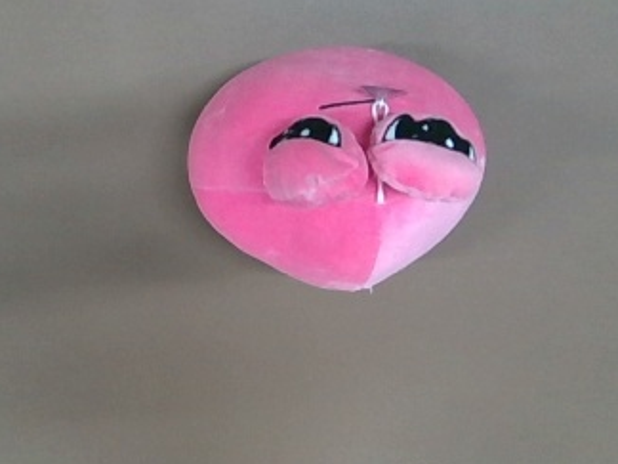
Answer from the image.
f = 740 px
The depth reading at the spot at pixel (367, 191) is 393 millimeters.
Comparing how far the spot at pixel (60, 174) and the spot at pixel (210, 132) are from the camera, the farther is the spot at pixel (60, 174).
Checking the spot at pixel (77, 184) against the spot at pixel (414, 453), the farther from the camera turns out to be the spot at pixel (414, 453).
